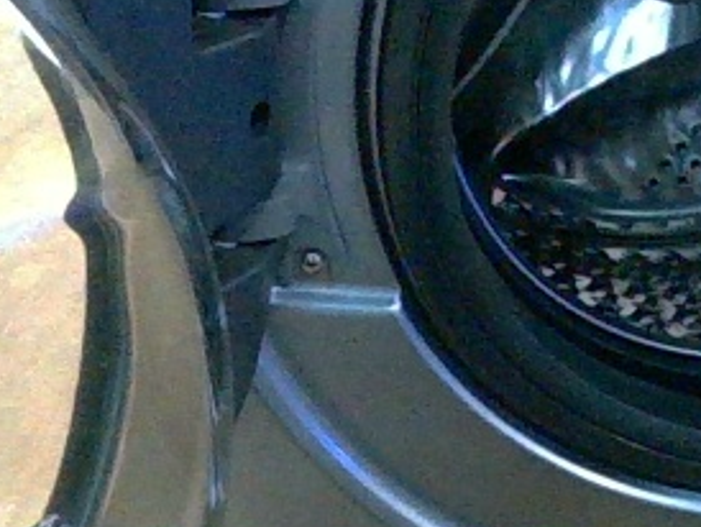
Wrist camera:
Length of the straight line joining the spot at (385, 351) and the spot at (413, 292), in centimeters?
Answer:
2.9 cm
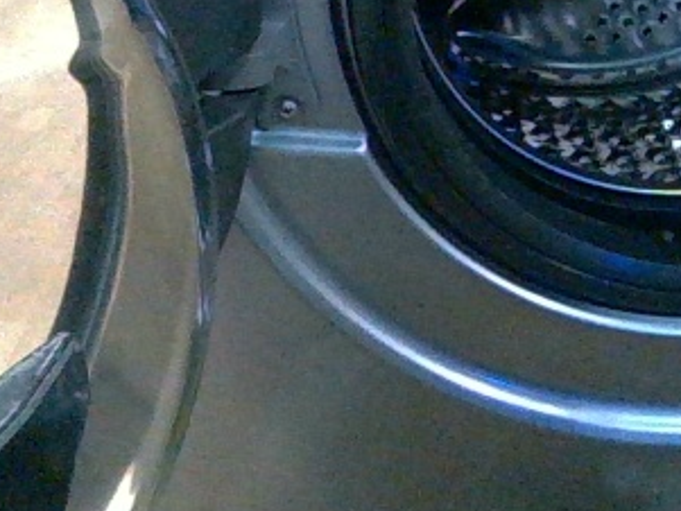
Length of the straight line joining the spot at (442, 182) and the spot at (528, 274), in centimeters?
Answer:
7.3 cm
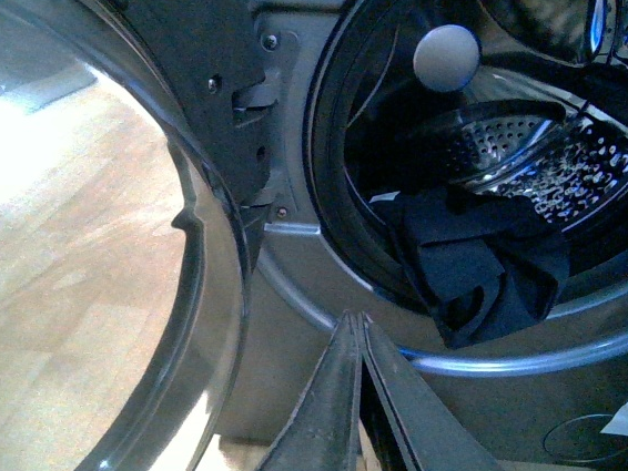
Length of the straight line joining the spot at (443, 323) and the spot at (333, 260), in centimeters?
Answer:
12.0 cm
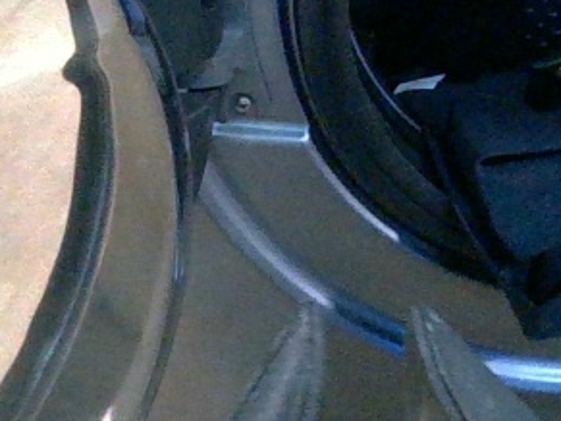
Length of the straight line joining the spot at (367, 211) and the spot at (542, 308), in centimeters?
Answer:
11.3 cm
